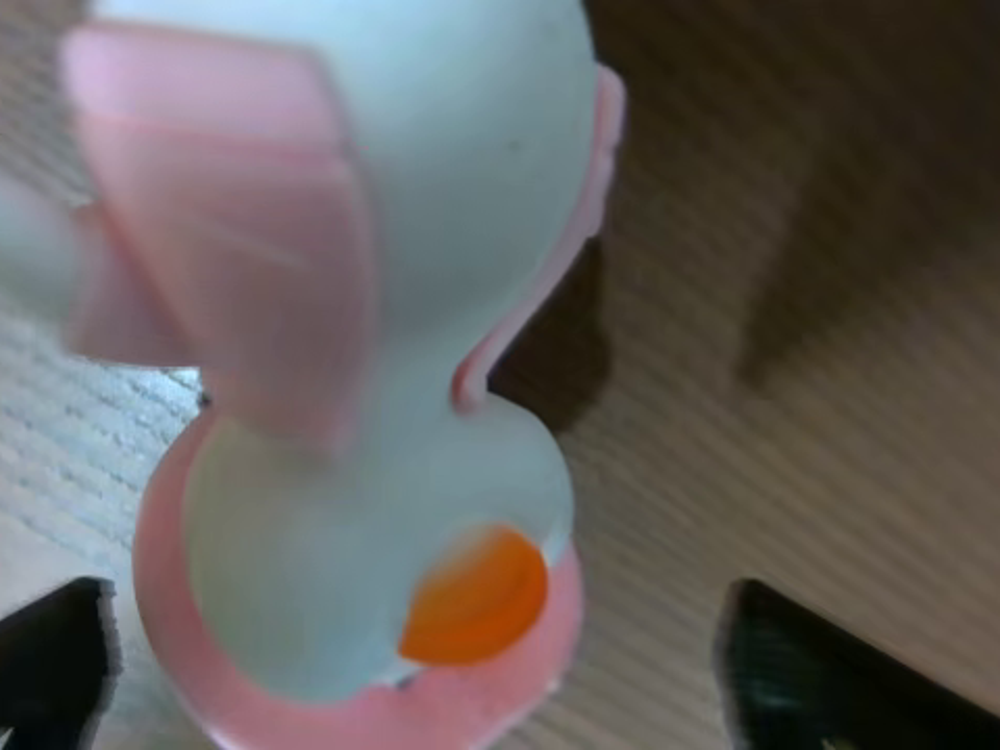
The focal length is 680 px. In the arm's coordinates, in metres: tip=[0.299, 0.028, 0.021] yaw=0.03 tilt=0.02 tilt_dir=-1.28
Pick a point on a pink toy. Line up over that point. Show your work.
Pink toy: pixel (361, 417)
Going straight down, the gripper lands at: (400, 615)
Error right in the picture ≈ -0.005 m
Error up in the picture ≈ 0.037 m
Picture right, in the arm's axes = (cos(yaw), sin(yaw)) = (cos(0.03), sin(0.03)) = (1.000, 0.030)
Picture up, in the arm's axes = (-sin(yaw), cos(yaw)) = (-0.030, 1.000)
Move = error right × picture right + error up × picture up = -0.005 × (1.000, 0.030) + 0.037 × (-0.030, 1.000) = (-0.006, 0.037) m
New position = tip + move = (0.299, 0.028) + (-0.006, 0.037) = (0.293, 0.065) m
Length of the move = √((-0.006)² + 0.037²) = 0.037 m
Lined up before the move (within 0.02 m)? 0.037 ≥ 0.02, so no
